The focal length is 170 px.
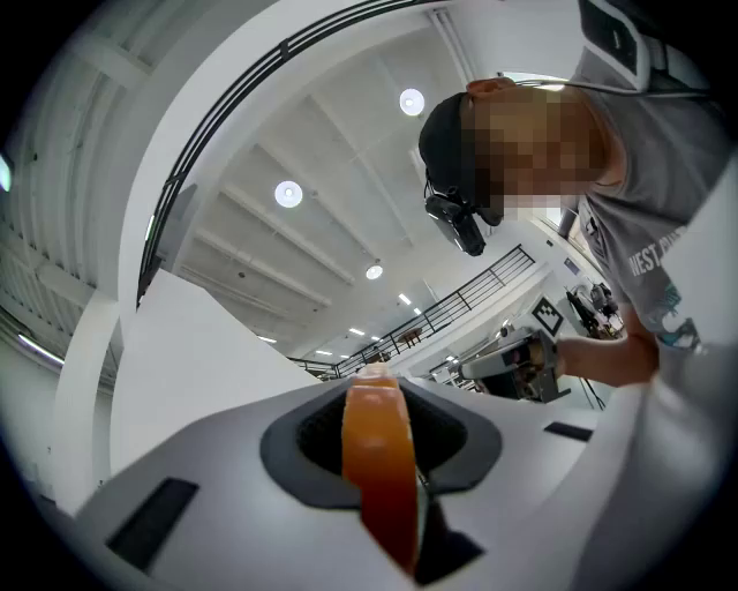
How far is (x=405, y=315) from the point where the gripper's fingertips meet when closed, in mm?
8683

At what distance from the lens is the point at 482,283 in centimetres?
479.3

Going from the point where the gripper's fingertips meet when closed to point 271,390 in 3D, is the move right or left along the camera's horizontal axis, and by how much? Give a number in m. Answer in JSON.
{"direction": "left", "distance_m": 1.537}

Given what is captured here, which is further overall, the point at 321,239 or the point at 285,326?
the point at 285,326

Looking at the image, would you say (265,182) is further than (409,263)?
No

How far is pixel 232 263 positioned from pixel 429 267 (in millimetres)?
6725

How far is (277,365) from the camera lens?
104.90 inches

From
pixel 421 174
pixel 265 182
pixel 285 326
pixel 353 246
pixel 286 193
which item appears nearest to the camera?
pixel 286 193

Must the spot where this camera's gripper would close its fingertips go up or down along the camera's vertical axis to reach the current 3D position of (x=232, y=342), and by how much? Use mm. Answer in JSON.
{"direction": "down", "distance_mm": 637}

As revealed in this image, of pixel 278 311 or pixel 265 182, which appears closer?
pixel 265 182

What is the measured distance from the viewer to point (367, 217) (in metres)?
5.194

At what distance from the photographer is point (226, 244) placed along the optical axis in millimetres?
4129

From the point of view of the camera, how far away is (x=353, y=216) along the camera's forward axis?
5019mm

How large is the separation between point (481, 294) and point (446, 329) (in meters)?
1.415

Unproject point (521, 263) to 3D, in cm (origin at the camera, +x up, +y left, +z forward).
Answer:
(93.8, -434.2, 409.2)

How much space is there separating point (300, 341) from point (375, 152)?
809.0cm

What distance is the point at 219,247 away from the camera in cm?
395.5

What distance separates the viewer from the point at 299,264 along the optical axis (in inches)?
222.43

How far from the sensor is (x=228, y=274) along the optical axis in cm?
475.7

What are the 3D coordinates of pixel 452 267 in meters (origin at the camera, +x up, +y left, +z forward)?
(1.048, -2.939, 5.938)

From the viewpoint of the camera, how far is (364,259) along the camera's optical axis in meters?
6.476

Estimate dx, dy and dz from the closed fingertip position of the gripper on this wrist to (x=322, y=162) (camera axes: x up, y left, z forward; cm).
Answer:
(336.9, 121.3, 351.4)

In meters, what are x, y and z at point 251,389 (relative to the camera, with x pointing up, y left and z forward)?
(-1.329, 1.693, 2.034)

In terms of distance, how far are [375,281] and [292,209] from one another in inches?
159.49

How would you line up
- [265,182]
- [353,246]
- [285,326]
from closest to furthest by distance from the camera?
[265,182]
[353,246]
[285,326]

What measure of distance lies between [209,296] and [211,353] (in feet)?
3.125

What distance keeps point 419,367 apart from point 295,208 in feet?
20.058
